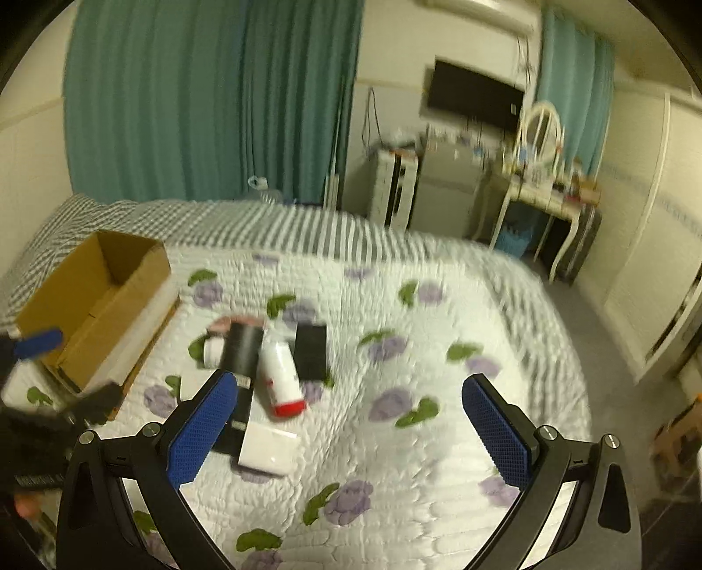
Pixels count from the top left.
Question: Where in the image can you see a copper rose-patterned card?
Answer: I don't see the copper rose-patterned card anywhere in the frame.

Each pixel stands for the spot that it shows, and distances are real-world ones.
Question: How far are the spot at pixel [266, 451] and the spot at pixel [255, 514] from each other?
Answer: Approximately 0.2 feet.

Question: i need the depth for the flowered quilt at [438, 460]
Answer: Approximately 0.6 feet.

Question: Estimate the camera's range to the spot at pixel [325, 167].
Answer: Approximately 6.7 feet.

